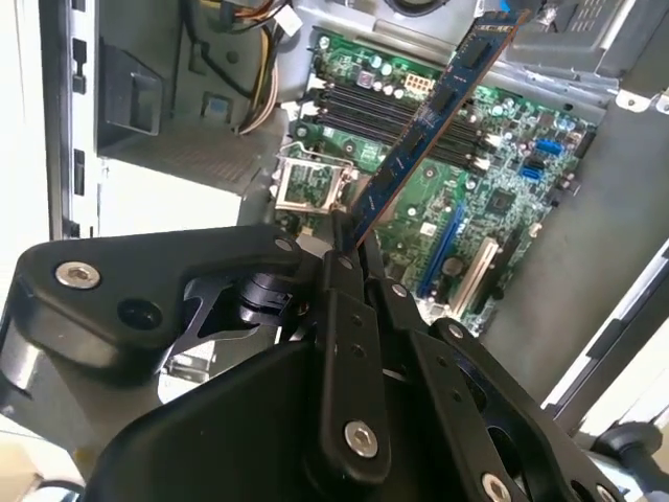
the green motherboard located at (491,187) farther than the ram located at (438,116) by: 0.24 meters.
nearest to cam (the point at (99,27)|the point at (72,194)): The point at (99,27).
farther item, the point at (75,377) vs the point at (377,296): The point at (377,296).
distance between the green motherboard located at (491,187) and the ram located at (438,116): 0.26 meters.
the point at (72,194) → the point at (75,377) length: 0.20 meters.
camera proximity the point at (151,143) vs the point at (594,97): The point at (151,143).
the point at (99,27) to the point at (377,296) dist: 0.19 meters.
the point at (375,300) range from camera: 0.12 meters.
